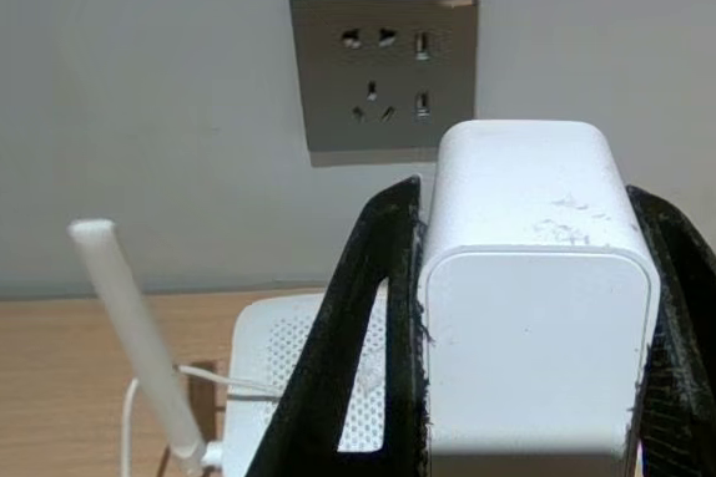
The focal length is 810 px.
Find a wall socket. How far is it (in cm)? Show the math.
Location: (384, 69)
Edges: (297, 70), (476, 63)
Size in pixels = √((476 - 297)² + (70 - 63)²) = 179 px
Actual size ≈ 8.2 cm
Depth = focal length · actual size / size in pixels = 810 · 8.2 / 179 = 37.1 cm
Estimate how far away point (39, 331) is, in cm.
44.1
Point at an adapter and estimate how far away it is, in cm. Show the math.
Location: (535, 373)
Edges: (423, 346), (647, 353)
Size in pixels = √((647 - 423)² + (353 - 346)²) = 224 px
Actual size ≈ 2.5 cm
Depth = focal length · actual size / size in pixels = 810 · 2.5 / 224 = 9.0 cm
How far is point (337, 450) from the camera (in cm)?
8.3
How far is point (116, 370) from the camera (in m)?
0.43
